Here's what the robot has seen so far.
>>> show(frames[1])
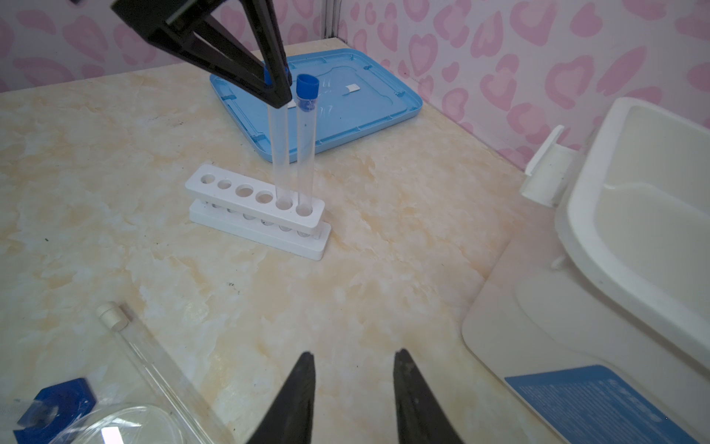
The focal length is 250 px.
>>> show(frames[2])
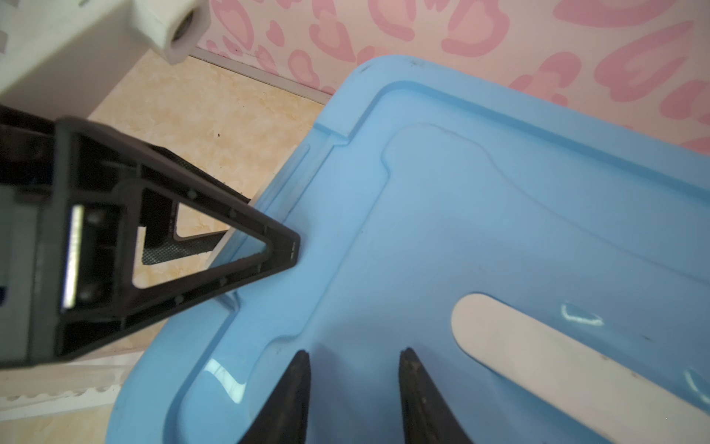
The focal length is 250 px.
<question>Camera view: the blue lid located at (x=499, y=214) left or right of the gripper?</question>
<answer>right</answer>
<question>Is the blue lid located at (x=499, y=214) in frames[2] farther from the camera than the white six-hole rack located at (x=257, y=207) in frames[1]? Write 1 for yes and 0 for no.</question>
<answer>0</answer>
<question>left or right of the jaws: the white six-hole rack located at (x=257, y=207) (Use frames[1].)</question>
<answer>left</answer>
